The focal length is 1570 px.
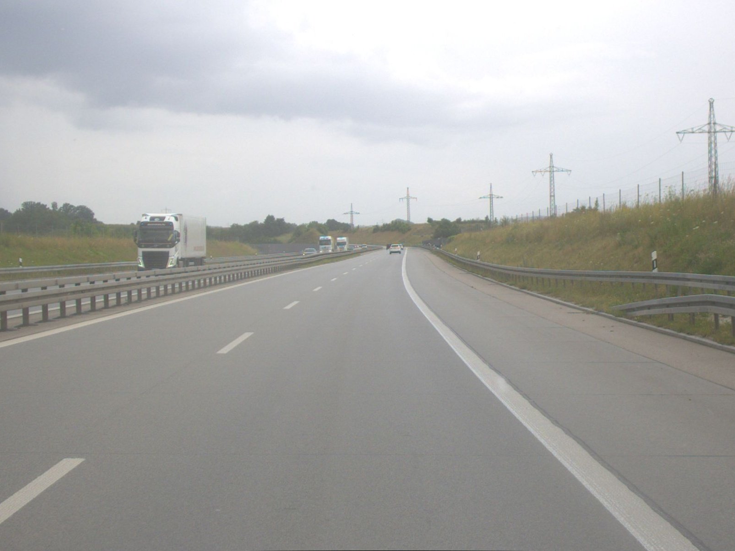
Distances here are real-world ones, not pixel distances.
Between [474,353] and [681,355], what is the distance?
309cm

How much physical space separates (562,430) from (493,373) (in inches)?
237

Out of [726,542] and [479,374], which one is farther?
[479,374]

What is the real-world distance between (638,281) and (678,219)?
3347mm

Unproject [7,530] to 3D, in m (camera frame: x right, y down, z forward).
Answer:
(-1.93, 1.36, 8.48)

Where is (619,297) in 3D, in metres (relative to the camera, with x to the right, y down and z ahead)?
(6.61, 0.56, 41.26)

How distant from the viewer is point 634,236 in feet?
181

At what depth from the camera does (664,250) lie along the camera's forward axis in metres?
47.8

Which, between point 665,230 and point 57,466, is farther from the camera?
point 665,230

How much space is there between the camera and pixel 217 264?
216 feet

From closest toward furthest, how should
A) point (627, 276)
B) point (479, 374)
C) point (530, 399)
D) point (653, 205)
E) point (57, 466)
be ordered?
point (57, 466)
point (530, 399)
point (479, 374)
point (627, 276)
point (653, 205)

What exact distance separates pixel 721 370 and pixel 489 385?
12.7ft

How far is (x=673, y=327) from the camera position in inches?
1170

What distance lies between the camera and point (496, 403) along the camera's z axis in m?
15.8

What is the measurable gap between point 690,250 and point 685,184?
7.40 m

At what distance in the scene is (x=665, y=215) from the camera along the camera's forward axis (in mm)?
54895

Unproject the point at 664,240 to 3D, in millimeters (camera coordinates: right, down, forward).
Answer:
(9253, -1088, 49064)

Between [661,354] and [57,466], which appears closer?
[57,466]

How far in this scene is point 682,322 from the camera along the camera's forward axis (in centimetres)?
2958

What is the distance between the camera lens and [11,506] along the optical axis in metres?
9.25

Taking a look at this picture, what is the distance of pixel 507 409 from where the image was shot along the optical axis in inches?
602

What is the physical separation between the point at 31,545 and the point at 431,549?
2033 mm

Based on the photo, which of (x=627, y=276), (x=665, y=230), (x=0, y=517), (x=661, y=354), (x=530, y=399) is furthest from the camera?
(x=665, y=230)
